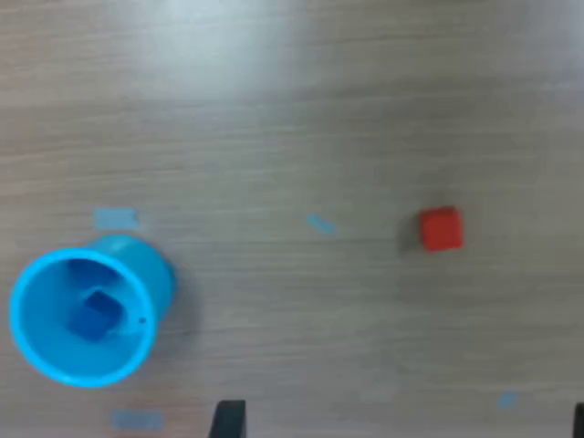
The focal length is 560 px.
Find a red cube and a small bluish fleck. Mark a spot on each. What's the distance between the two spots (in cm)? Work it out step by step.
Red cube: pixel (441, 224), depth ~ 39.5 cm
Small bluish fleck: pixel (325, 227), depth ~ 42.7 cm
Offset across the image ~ 8.0 cm
Depth offset = 42.7 - 39.5 = 3.2 cm
Distance = sqrt(offset across the image**2 + depth offset**2) = sqrt(8.0**2 + 3.2**2) = 8.6 cm
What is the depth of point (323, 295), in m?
0.441
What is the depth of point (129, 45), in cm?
40.3
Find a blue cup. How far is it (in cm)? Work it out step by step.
Position in the image: (89, 305)
Edge pixels: (55, 380), (118, 235)
Span in the image = sqrt((118 - 55)**2 + (380 - 235)**2) = 158 px
Real span ~ 11.0 cm
Depth = focal length * real span / span in the image = 560 * 11.0 / 158 = 39.0 cm
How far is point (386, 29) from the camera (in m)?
0.391
